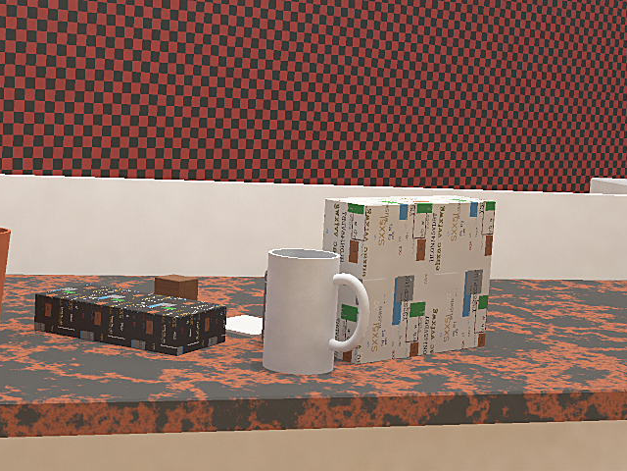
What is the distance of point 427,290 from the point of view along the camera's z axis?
126.7cm

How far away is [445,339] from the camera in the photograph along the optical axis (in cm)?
129.5

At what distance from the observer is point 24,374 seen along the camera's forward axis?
109.5 cm

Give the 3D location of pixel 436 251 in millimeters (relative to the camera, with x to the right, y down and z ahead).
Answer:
(125, 16, 1268)

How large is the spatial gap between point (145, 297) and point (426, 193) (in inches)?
25.19

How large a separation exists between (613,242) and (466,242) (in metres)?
0.696

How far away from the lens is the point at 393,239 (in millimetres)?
1224

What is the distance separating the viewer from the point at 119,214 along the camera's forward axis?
5.528 ft

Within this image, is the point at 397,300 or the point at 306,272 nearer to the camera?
the point at 306,272

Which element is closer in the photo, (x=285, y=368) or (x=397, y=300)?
(x=285, y=368)

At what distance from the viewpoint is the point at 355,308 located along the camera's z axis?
121.1 cm

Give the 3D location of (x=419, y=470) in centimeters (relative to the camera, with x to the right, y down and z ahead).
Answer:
(15.9, 35.2, 187.4)

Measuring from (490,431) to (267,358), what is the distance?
0.815m

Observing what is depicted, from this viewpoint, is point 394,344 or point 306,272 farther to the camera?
point 394,344

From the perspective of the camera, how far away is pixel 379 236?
1.210 metres

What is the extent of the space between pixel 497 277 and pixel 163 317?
78.7 cm

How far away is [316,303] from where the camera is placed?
45.39 inches
